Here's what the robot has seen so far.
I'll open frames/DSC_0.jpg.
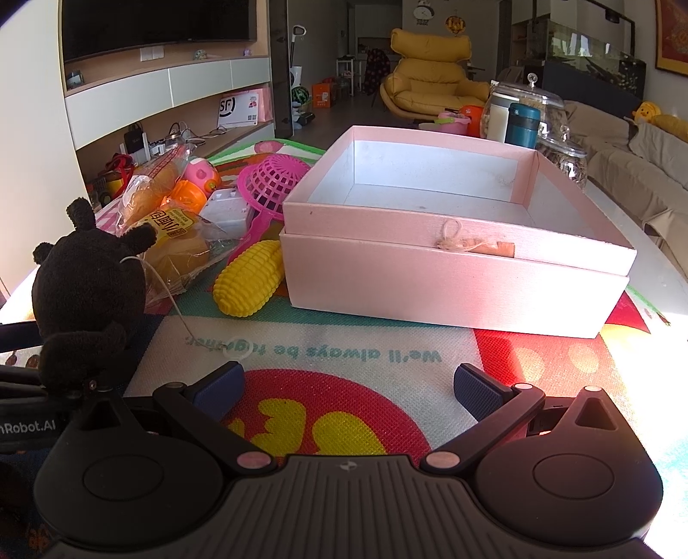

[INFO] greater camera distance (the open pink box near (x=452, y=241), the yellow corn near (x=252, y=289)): The yellow corn
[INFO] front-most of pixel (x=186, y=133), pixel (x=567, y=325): Pixel (x=567, y=325)
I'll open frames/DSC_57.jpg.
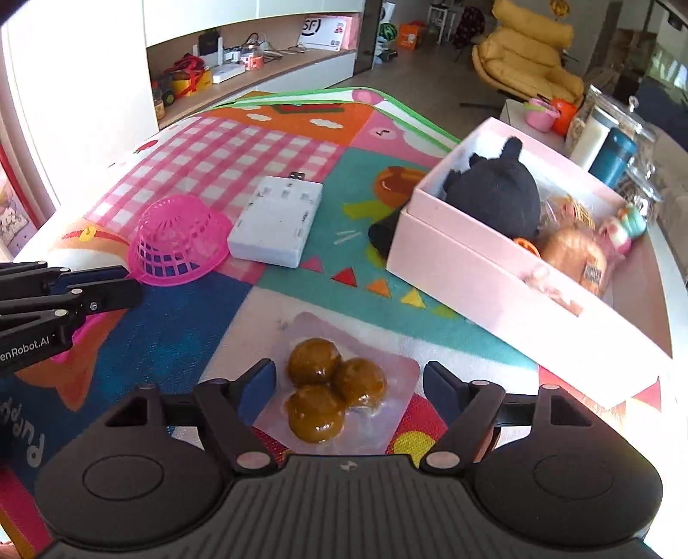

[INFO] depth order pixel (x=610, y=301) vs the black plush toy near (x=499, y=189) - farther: Pixel (x=610, y=301)
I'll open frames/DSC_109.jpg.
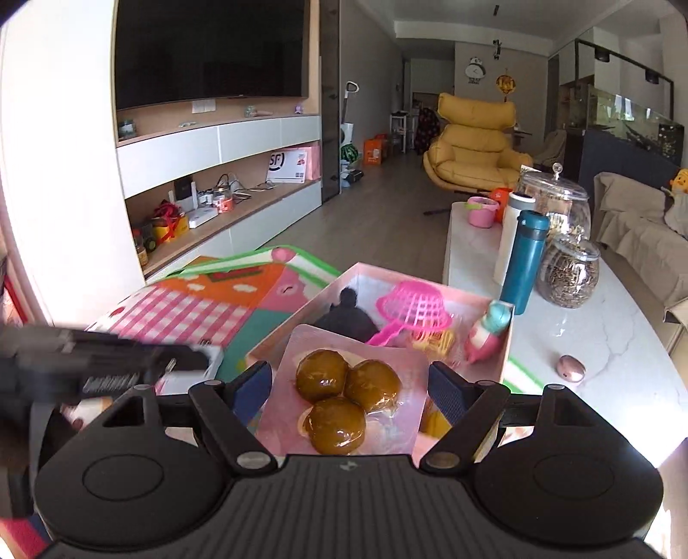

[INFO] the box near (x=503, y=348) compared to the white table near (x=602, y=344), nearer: The box
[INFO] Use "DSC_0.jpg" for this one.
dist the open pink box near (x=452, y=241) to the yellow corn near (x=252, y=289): 0.11 m
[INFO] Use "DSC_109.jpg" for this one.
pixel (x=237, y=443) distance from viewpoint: 0.06 m
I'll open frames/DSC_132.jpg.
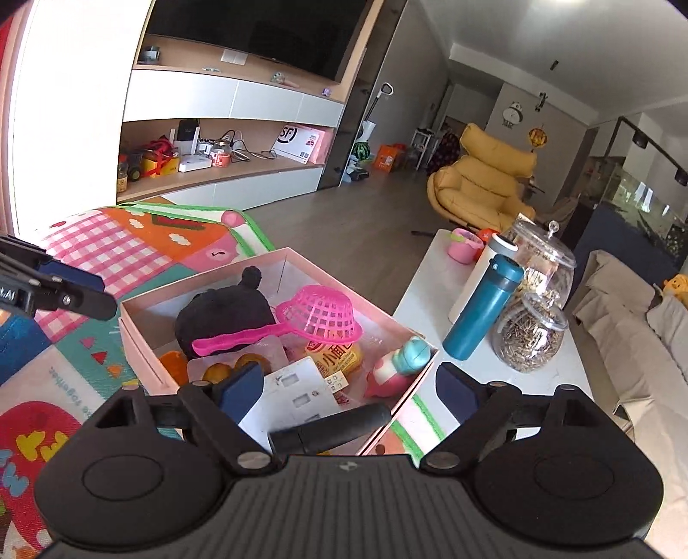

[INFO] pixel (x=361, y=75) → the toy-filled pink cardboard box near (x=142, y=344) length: 2.56 m
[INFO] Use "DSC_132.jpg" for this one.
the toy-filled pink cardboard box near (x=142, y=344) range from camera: 0.18 m
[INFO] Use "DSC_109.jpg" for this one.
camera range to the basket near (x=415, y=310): 0.31 m
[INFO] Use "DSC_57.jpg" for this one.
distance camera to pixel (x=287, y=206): 0.22 m
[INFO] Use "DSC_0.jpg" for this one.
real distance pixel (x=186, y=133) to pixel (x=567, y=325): 2.01 m
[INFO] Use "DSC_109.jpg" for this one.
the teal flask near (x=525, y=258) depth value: 0.55 m
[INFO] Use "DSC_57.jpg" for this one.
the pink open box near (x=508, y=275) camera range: 0.16 m
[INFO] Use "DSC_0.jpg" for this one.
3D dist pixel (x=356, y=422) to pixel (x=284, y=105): 2.69 m
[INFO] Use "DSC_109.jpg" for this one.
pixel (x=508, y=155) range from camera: 1.95 m
